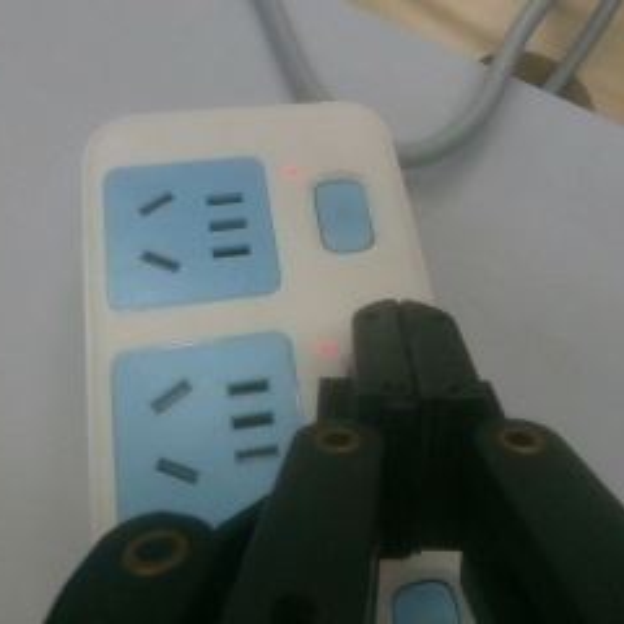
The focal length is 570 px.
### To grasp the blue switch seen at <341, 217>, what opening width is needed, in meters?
About 0.012 meters, judging by the image.

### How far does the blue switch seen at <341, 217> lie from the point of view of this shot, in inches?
Depth: 4.9 inches.

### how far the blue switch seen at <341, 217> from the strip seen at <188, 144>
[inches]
Close to 1.5 inches.

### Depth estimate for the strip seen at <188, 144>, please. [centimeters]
Approximately 12.7 centimeters.

